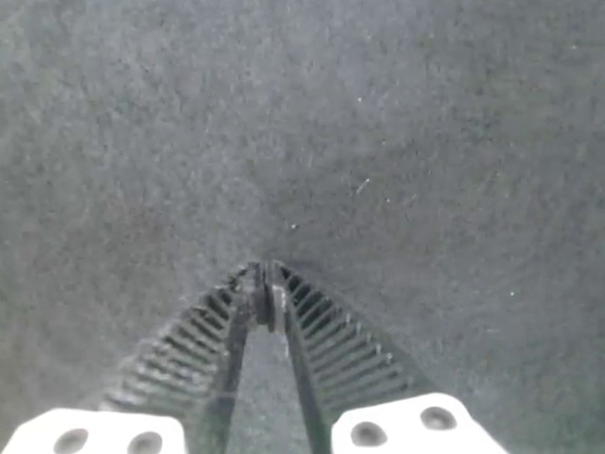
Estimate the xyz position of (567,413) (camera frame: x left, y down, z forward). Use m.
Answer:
(-0.079, 0.055, 0.135)

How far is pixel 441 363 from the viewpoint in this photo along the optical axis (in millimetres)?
134

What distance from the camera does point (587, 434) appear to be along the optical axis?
13.6cm

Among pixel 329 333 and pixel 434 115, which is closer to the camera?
pixel 329 333

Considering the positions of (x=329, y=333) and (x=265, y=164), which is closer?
(x=329, y=333)

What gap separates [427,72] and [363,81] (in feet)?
0.055

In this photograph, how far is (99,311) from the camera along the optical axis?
13.6cm

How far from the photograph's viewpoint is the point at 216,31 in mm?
117

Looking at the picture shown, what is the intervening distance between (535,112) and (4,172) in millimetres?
147

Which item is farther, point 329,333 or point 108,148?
point 108,148

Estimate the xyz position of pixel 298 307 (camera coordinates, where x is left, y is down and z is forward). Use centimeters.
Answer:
(0.1, 1.9, 10.6)

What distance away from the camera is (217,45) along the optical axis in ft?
0.387

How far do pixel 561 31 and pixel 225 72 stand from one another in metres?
0.087

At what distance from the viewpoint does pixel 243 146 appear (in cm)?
12.3

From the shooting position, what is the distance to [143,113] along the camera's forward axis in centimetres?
12.3

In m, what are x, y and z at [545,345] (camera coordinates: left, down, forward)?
(-0.070, 0.034, 0.131)

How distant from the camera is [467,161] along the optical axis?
0.121 meters

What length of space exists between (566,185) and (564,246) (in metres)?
0.017

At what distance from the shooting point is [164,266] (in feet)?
0.432

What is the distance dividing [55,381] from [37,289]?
3.0 centimetres

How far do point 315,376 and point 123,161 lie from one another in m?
0.080
